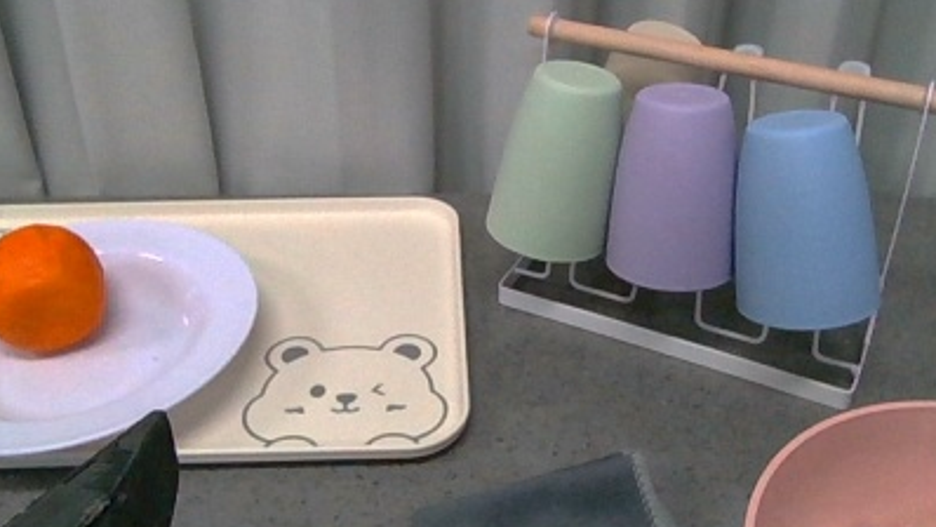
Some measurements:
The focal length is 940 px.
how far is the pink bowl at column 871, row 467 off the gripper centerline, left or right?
right: 167 mm
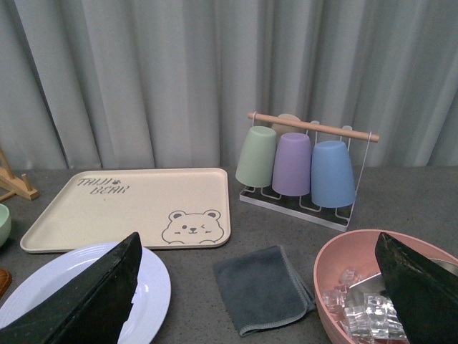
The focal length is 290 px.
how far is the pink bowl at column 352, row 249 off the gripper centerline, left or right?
right: 166 mm
